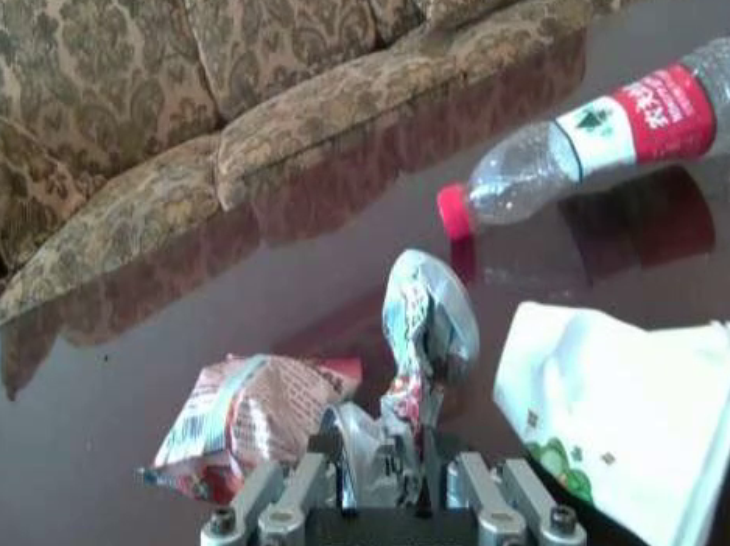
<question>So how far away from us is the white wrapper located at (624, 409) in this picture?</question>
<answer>8 in</answer>
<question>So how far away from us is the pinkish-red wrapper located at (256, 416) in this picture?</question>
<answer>10 in</answer>
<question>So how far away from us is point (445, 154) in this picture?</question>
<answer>23 in</answer>
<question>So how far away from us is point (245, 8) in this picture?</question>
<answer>61 in</answer>
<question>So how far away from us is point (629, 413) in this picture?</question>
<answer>8 in</answer>
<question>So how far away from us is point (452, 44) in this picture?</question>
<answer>50 in</answer>
